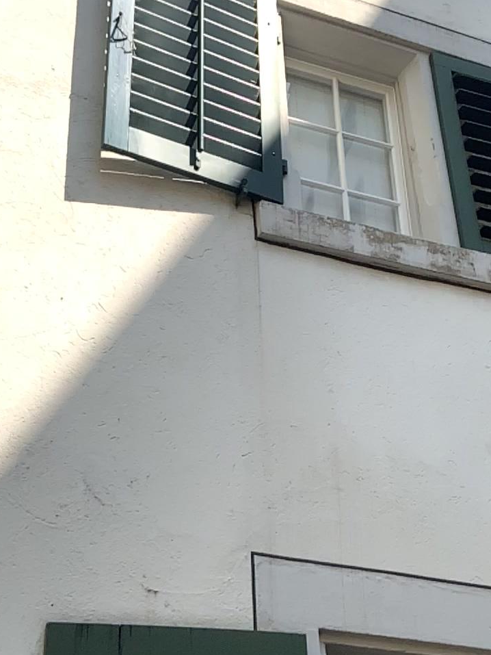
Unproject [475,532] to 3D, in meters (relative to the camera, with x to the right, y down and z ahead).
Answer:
(0.78, 0.70, 3.69)

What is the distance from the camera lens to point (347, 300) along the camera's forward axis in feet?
13.2

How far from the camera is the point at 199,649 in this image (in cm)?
306

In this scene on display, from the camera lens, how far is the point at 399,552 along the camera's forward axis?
354 cm

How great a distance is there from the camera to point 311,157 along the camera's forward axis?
4.83 meters

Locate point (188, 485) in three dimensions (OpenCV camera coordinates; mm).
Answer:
(-175, 489, 3381)

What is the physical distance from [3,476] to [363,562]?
45.6 inches

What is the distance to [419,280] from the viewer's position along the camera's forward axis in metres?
4.22

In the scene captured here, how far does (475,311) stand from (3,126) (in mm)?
1888

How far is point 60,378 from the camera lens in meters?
3.40

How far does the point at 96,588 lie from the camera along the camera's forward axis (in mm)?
3104

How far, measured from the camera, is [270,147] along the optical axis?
15.4 ft

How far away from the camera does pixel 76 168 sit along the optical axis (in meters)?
3.83

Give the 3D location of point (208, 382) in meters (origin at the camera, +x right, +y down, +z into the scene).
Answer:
(-0.12, 0.18, 3.61)
